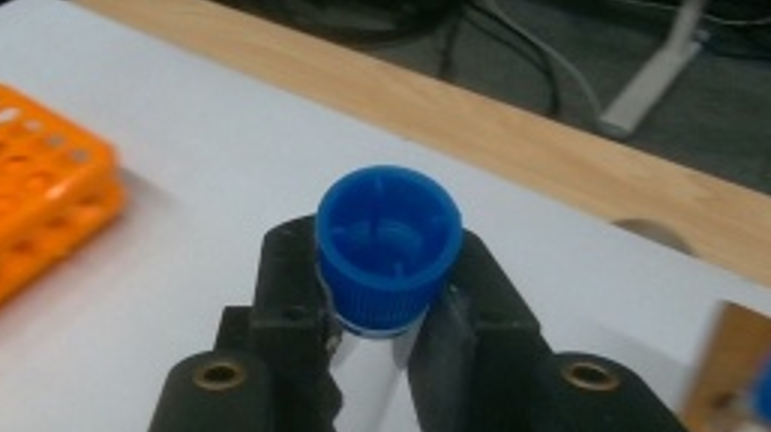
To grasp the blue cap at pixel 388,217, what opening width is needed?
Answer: 0.7 in
